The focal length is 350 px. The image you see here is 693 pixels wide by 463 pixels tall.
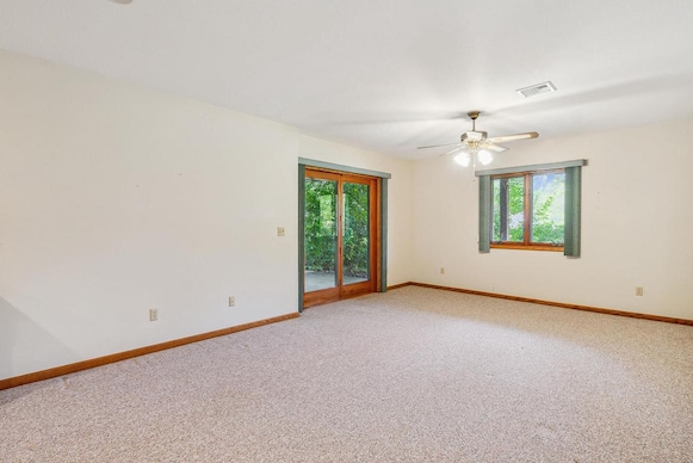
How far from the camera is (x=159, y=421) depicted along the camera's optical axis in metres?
2.12

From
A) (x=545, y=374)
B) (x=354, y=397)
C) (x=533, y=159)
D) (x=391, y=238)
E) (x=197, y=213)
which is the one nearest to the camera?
(x=354, y=397)

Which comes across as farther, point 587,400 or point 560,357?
point 560,357

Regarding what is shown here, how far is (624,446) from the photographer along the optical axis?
1.97 metres

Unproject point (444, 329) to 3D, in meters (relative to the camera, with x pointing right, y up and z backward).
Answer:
(1.10, -1.12, -4.05)

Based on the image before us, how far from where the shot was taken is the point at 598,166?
4805mm

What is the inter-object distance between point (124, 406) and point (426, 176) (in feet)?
18.5

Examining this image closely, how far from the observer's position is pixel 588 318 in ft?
15.0

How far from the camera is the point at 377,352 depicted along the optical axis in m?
3.31

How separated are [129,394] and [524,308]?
4807mm

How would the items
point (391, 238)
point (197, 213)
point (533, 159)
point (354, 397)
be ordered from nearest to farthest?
1. point (354, 397)
2. point (197, 213)
3. point (533, 159)
4. point (391, 238)

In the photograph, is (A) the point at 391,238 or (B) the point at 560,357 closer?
(B) the point at 560,357

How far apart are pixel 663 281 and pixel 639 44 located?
10.8 ft

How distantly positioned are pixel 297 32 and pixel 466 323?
3.61 m

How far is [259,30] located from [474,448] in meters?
2.78

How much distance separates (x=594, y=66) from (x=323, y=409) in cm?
323

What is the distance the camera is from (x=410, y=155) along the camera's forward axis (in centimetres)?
623

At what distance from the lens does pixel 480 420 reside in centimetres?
220

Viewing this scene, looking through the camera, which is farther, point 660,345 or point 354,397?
point 660,345

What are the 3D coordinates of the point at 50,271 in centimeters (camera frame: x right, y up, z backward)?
(-233, -31, -267)

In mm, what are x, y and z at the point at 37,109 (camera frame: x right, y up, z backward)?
(-2380, 941, -2590)

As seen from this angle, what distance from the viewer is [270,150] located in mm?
4218

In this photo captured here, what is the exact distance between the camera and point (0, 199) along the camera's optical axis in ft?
8.04
